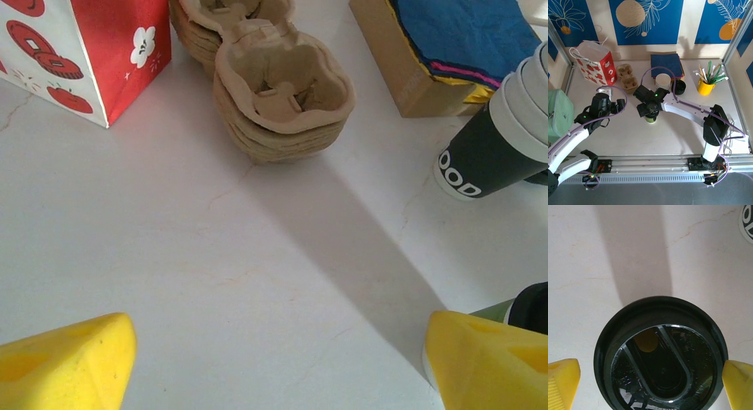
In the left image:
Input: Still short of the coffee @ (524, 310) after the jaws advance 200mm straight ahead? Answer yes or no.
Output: no
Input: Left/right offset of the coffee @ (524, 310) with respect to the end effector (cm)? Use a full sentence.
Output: The side-to-side move that centers the gripper on the coffee @ (524, 310) is 14.0cm to the right.
